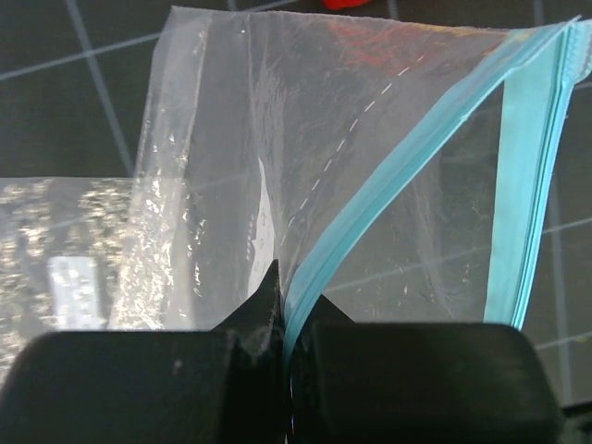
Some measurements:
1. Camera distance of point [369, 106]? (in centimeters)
25.1
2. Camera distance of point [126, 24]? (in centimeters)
24.6
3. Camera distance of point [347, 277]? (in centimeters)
29.3
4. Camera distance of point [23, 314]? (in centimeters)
28.9
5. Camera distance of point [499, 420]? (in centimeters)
2.9
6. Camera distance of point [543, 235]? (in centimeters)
30.2
